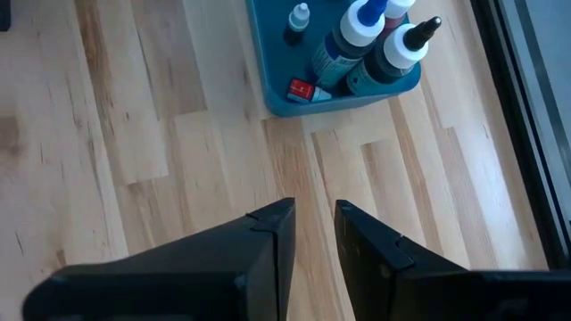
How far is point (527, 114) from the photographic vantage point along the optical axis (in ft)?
1.035

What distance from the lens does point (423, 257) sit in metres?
0.064

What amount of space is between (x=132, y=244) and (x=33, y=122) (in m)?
0.125

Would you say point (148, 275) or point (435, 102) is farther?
point (435, 102)

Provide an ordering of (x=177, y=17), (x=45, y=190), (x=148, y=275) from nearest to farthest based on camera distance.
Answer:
(x=148, y=275) → (x=45, y=190) → (x=177, y=17)

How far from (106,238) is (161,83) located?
5.39 inches

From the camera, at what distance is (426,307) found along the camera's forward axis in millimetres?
48

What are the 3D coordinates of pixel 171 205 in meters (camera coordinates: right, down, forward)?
(-0.101, 0.037, 0.244)

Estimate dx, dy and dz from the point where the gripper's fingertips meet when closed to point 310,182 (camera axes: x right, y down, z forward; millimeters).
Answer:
(7, 1, 162)

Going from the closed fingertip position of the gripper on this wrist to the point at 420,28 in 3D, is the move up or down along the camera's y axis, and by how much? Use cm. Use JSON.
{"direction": "up", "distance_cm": 10.2}

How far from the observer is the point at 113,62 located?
24.6 centimetres

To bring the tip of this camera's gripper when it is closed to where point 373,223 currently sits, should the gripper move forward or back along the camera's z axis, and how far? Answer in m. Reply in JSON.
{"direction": "back", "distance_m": 0.026}

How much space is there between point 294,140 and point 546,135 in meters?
0.282

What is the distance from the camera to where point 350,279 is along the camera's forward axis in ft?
0.287

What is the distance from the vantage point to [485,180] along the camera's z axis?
31.2 cm

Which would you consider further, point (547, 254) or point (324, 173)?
point (547, 254)

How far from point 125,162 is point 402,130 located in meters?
0.261

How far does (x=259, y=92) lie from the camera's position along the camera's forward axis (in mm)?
270

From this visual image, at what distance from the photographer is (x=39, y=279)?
8.62 inches

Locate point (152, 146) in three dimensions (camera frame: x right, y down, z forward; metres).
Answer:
(-0.118, -0.013, 0.246)

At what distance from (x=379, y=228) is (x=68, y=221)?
250mm

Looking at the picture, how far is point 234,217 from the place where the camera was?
0.254 meters

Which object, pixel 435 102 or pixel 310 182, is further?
pixel 435 102

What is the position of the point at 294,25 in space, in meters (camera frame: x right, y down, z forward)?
(0.003, -0.119, 0.251)

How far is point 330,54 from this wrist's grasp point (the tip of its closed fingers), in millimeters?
153

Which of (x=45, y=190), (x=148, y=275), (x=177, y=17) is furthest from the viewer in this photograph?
(x=177, y=17)

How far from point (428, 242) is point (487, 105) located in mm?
169
